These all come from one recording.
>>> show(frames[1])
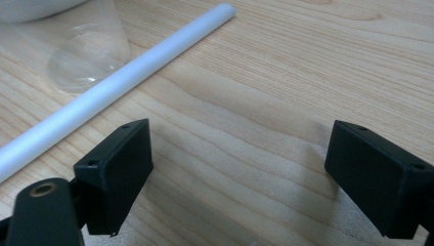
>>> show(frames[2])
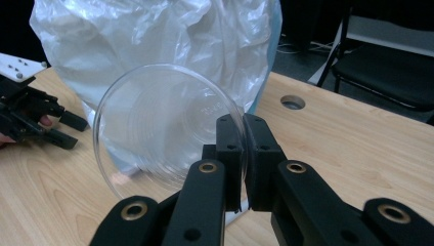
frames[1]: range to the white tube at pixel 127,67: 11.8 cm
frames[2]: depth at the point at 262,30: 20.5 cm
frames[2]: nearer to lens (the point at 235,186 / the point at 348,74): the point at 235,186
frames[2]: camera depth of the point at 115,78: 18.5 cm
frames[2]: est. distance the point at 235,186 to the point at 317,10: 179.5 cm
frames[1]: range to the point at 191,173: 10.0 cm
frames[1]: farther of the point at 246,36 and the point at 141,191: the point at 246,36
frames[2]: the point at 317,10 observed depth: 153.1 cm
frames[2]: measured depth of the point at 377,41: 154.4 cm
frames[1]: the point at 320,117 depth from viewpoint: 11.3 cm
